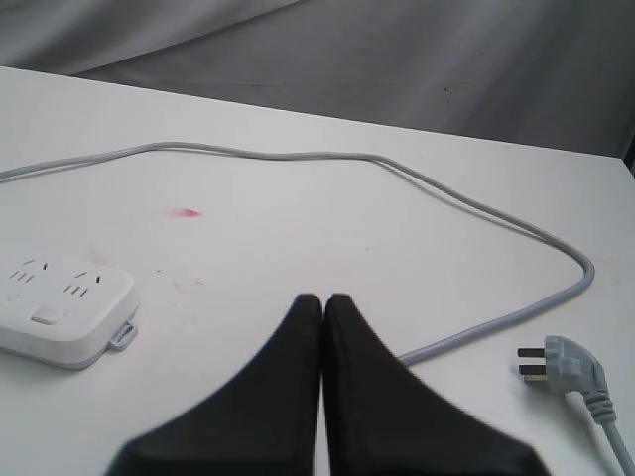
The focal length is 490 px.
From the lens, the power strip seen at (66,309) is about 317 mm away.
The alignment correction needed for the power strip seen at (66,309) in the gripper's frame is 159 mm left and 92 mm down.
